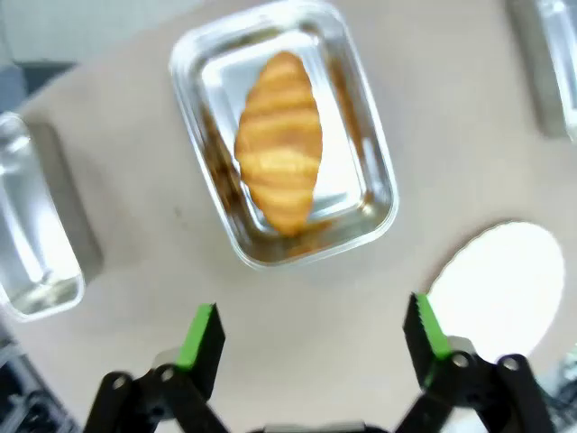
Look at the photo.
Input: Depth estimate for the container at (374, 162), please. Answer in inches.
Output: Approx. 9.9 inches
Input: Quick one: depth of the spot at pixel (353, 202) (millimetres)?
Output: Approx. 284 millimetres
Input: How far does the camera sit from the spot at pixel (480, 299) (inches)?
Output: Approx. 12.5 inches
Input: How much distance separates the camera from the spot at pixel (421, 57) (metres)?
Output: Approx. 0.256 metres
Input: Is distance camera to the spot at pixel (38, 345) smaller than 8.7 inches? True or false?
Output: False
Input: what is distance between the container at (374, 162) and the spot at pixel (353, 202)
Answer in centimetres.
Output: Approx. 4.6 centimetres
